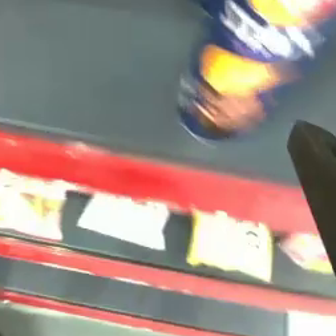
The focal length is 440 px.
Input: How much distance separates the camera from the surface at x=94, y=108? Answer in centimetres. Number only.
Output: 34.6
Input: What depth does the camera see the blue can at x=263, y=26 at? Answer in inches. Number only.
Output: 8.5
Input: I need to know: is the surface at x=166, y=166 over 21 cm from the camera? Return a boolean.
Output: true
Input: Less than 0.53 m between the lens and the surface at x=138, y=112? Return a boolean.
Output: true
